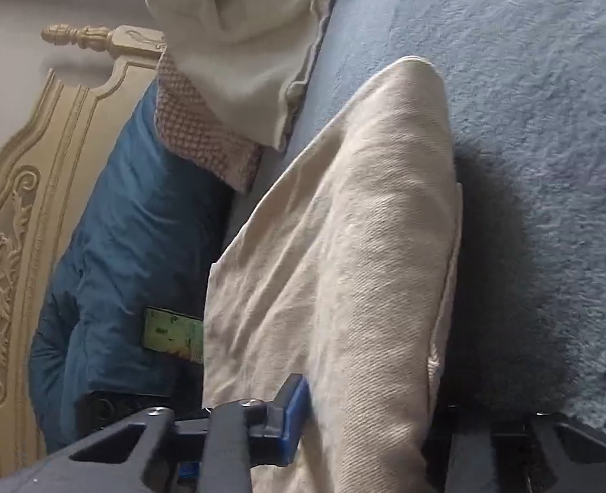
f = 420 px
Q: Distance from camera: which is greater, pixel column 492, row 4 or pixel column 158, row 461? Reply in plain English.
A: Between pixel column 492, row 4 and pixel column 158, row 461, the greater distance from the camera belongs to pixel column 492, row 4.
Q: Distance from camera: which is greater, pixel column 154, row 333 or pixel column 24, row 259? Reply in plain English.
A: Between pixel column 154, row 333 and pixel column 24, row 259, the greater distance from the camera belongs to pixel column 24, row 259.
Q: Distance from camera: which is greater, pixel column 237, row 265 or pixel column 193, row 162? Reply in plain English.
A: Between pixel column 237, row 265 and pixel column 193, row 162, the greater distance from the camera belongs to pixel column 193, row 162.
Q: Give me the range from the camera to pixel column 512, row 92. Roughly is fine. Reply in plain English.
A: Pixel column 512, row 92 appears at a camera distance of 12 centimetres.
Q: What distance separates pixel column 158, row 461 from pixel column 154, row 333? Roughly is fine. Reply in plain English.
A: The 3D distance between pixel column 158, row 461 and pixel column 154, row 333 comes to 67 centimetres.
